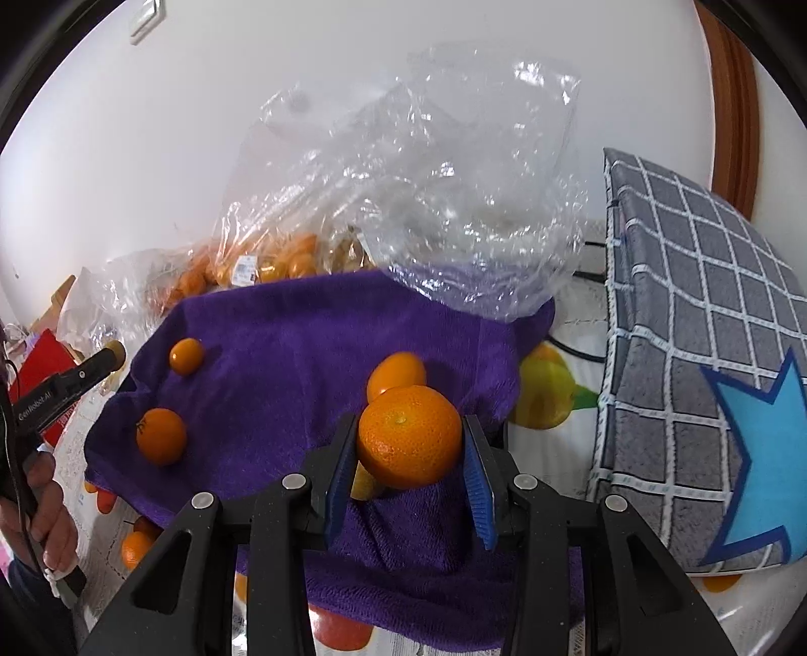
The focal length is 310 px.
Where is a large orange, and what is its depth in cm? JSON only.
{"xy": [410, 431], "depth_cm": 10.0}
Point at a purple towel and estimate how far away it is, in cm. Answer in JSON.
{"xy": [295, 349], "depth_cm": 23.0}
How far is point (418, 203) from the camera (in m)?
0.230
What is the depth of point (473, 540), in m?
0.110
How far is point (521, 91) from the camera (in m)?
0.126
